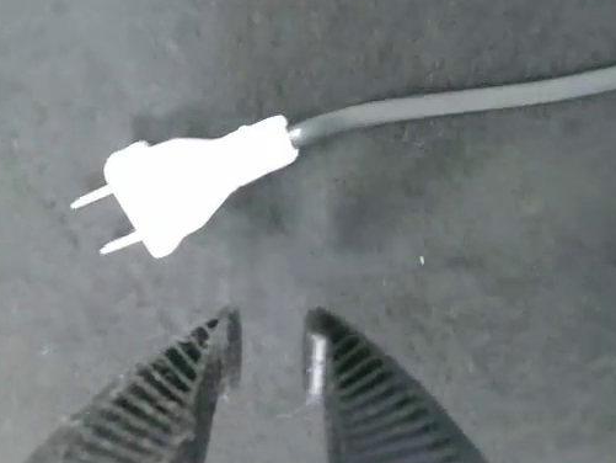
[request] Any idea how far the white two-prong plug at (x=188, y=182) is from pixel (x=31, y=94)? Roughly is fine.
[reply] about 4 cm
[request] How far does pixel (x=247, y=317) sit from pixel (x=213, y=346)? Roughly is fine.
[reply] about 4 cm
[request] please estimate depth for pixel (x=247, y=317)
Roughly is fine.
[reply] about 15 cm
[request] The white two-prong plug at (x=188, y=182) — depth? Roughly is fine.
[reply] about 13 cm
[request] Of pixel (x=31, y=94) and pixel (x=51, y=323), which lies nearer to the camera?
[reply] pixel (x=31, y=94)
